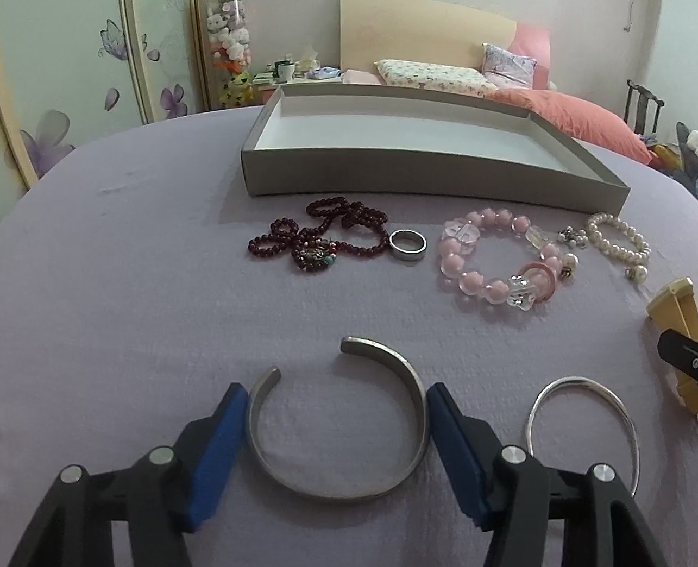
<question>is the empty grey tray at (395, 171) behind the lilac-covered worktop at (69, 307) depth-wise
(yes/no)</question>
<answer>Yes.</answer>
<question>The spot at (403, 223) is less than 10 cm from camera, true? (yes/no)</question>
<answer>No.</answer>
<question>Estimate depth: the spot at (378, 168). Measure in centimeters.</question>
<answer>20.9</answer>
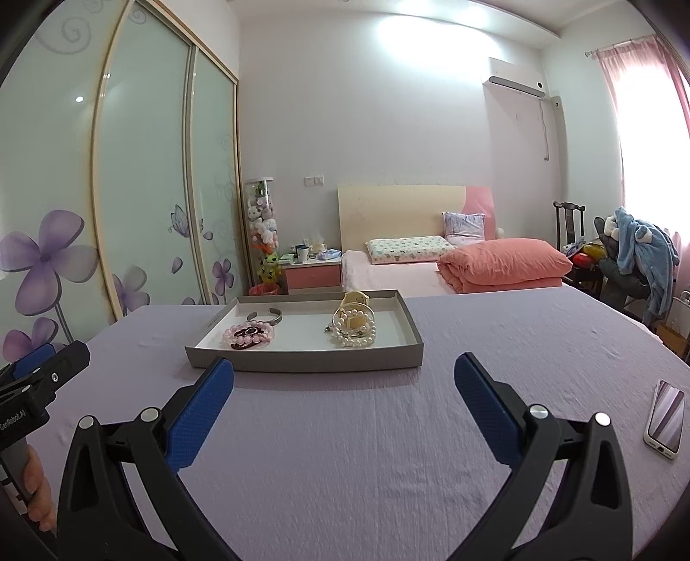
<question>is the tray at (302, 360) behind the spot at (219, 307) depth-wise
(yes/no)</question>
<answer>No.</answer>
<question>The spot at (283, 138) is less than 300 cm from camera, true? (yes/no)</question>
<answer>Yes.</answer>
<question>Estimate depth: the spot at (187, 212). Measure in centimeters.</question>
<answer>140.1</answer>
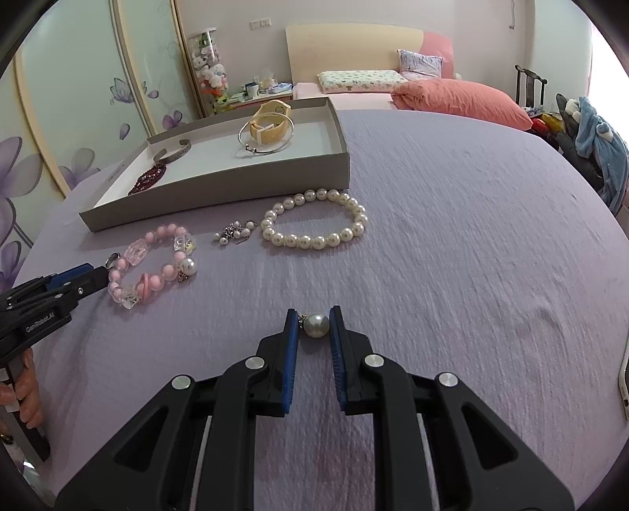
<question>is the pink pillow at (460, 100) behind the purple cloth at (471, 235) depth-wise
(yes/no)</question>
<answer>Yes.</answer>
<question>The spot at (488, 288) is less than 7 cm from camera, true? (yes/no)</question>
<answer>No.</answer>
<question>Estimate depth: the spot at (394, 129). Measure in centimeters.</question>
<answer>28.3</answer>
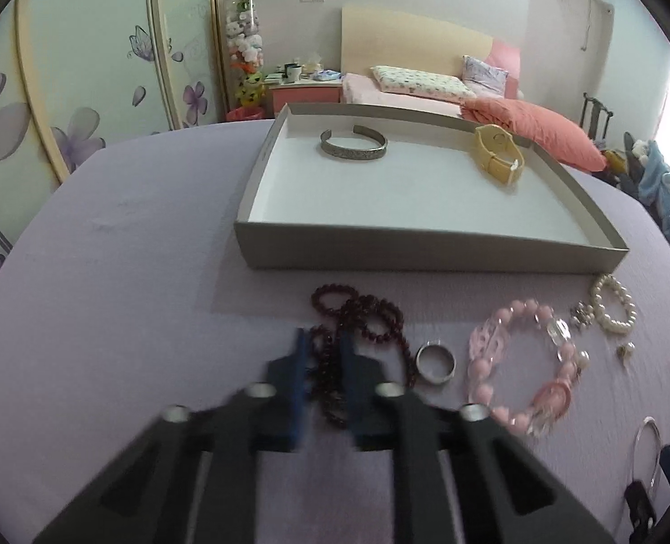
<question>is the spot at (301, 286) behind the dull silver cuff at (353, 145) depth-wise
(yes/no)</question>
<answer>No.</answer>
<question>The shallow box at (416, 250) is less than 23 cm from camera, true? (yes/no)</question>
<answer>Yes.</answer>
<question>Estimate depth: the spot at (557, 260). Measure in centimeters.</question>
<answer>14.7</answer>
